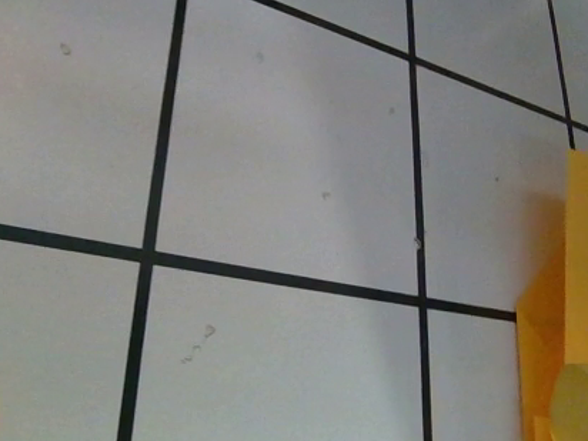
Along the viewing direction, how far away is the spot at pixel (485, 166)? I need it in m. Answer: Approx. 0.24 m
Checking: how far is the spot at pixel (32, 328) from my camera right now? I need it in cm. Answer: Approx. 14 cm
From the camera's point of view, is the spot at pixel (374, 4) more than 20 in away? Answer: No
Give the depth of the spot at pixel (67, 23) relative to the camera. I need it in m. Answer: Approx. 0.16 m
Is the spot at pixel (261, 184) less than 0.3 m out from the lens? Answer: Yes
